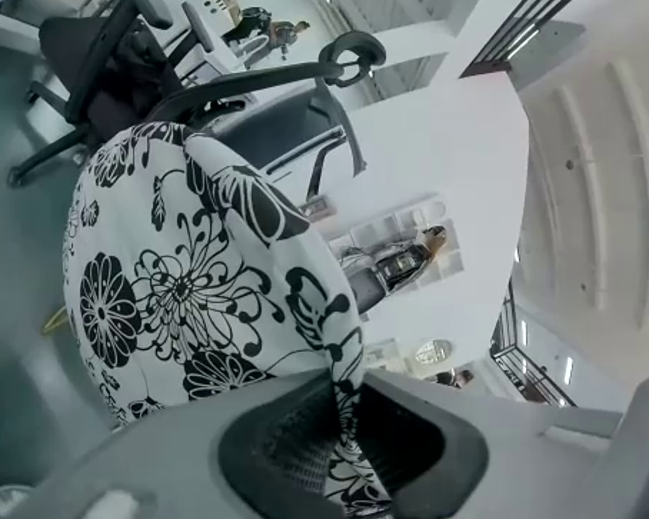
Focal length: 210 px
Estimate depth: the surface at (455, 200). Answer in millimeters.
2274 millimeters
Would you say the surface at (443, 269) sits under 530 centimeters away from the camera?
yes
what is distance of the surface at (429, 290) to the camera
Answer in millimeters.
2488 millimeters
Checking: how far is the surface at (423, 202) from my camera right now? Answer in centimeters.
225.4 centimeters
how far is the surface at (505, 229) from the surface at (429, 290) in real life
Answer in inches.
52.3 inches
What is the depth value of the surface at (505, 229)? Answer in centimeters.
226.8 centimeters
